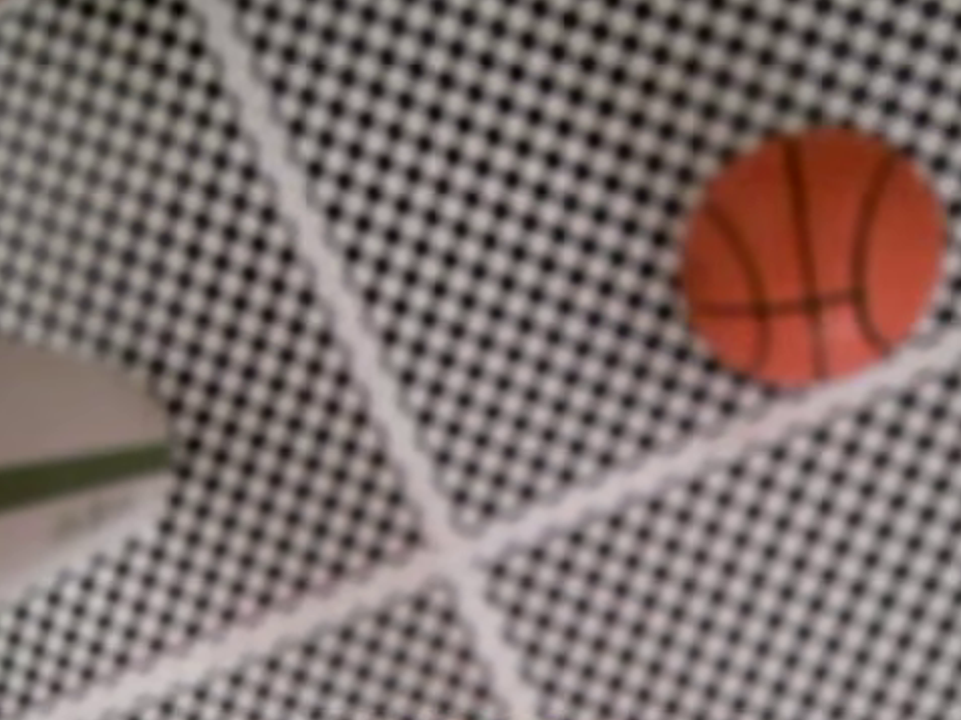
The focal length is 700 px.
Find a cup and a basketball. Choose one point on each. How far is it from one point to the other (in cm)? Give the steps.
Cup: pixel (21, 462), depth ≈ 15.3 cm
Basketball: pixel (810, 255), depth ≈ 15.1 cm
Offset across the image ≈ 17.7 cm
Depth offset = 15.3 - 15.1 = 0.2 cm
Straight-line distance = √(offset across the image² + depth offset²) = √(17.7² + 0.2²) = 17.7 cm
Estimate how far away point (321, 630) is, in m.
0.236
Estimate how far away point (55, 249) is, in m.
0.222
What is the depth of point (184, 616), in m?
0.238
